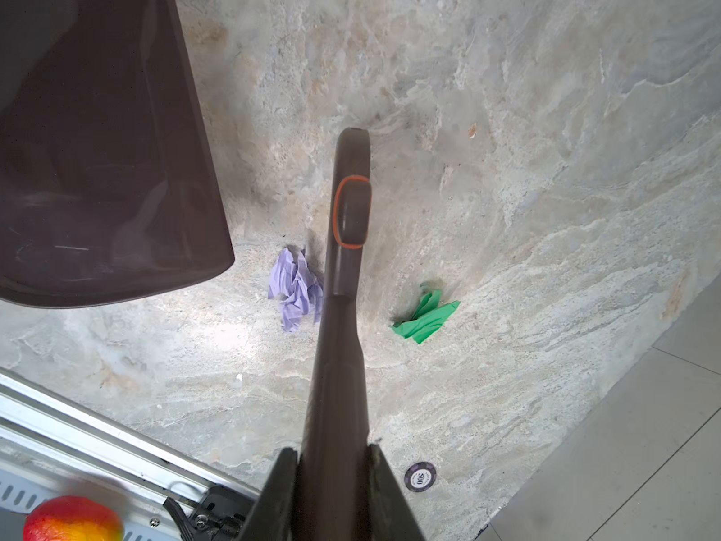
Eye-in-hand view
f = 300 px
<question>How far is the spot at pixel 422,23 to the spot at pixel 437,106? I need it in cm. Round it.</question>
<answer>Around 6 centimetres</answer>
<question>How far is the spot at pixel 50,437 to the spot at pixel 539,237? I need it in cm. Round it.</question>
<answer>Around 51 centimetres</answer>
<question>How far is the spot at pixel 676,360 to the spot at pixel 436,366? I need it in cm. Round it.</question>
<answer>Around 34 centimetres</answer>
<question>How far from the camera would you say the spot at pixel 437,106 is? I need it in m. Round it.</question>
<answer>Around 0.28 metres</answer>
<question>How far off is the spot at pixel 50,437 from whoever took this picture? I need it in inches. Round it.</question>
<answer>Around 10 inches</answer>
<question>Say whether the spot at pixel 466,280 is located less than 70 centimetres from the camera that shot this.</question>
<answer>Yes</answer>
